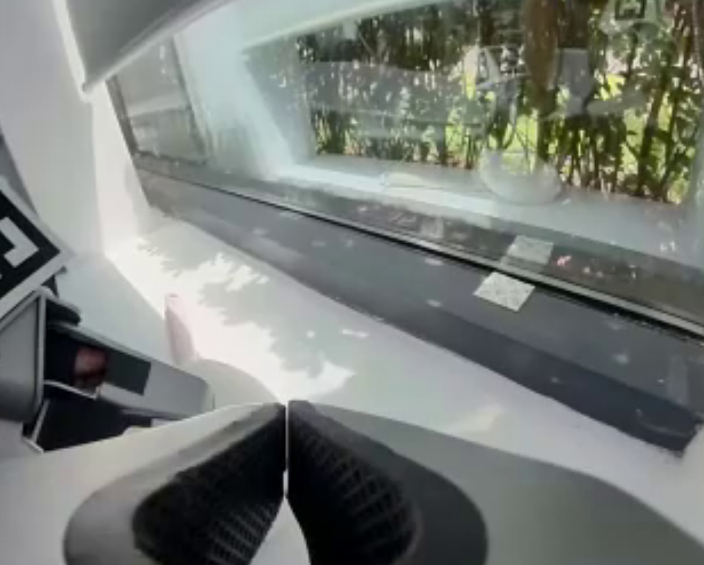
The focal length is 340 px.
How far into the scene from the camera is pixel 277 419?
102mm

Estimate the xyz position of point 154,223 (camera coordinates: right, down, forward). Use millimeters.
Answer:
(-428, -123, 664)

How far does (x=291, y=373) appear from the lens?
0.33 m

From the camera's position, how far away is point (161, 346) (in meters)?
0.37

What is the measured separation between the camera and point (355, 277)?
0.37 meters

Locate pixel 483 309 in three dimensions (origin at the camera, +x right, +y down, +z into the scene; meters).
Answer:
(0.115, 0.025, 0.305)

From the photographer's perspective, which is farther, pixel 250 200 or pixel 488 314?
pixel 250 200

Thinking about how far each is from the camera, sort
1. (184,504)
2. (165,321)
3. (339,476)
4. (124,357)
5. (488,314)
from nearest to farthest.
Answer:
(184,504) → (339,476) → (124,357) → (488,314) → (165,321)

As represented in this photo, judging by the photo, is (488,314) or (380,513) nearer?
(380,513)

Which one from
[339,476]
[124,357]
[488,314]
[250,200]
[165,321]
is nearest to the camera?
[339,476]

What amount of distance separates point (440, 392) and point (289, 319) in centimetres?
18.1

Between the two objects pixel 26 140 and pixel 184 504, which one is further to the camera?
pixel 26 140

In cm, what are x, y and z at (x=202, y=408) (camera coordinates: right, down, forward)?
(-9.1, 8.2, 20.1)

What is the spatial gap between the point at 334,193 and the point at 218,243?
0.22 metres

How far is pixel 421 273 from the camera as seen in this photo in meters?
0.36

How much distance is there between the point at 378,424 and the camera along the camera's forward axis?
96mm

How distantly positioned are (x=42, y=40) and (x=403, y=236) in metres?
0.72

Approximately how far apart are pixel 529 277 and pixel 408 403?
163 mm

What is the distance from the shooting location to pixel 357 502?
0.08 m

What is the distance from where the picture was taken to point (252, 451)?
91 millimetres

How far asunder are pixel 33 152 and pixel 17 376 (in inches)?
23.96

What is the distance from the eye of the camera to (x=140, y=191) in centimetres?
61.9

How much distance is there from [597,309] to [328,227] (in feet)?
1.04
